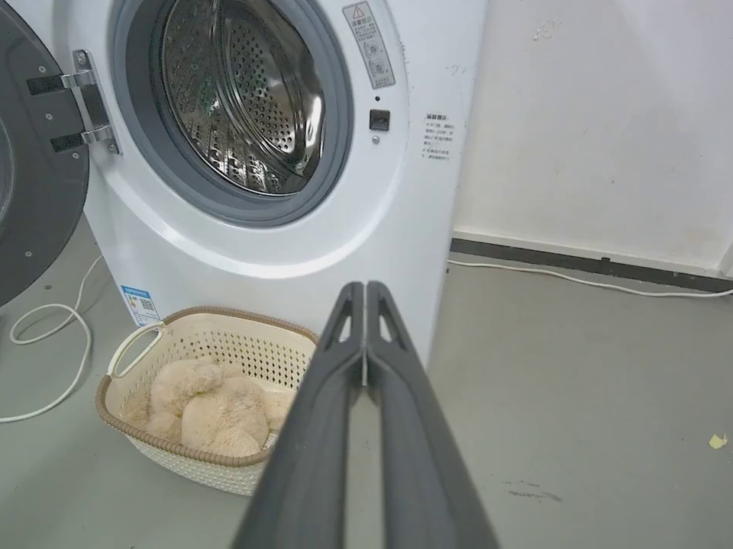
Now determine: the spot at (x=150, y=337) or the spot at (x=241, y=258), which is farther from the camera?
the spot at (x=150, y=337)
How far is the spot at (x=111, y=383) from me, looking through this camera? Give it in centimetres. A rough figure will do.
52 cm
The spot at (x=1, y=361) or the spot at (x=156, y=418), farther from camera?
the spot at (x=1, y=361)
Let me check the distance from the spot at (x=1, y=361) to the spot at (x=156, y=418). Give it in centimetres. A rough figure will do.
49 cm
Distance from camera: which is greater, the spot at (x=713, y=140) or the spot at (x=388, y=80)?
the spot at (x=713, y=140)
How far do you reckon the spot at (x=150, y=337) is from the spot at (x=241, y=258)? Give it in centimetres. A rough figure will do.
36 cm
